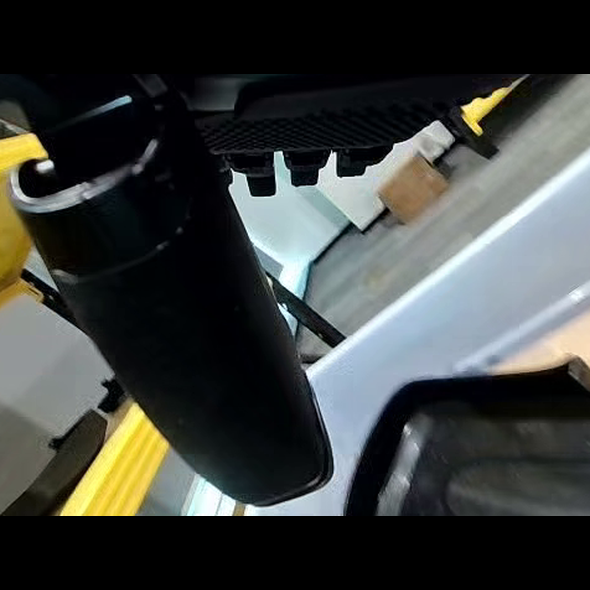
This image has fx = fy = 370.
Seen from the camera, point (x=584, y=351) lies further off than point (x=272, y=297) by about 22.1 cm.
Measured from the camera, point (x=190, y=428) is 6.8 cm away.
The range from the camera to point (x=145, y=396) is 6.3 cm.
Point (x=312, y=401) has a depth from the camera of 8.4 cm.
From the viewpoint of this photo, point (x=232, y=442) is 7.1 cm away.
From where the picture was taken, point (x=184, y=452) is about 7.3 cm away.
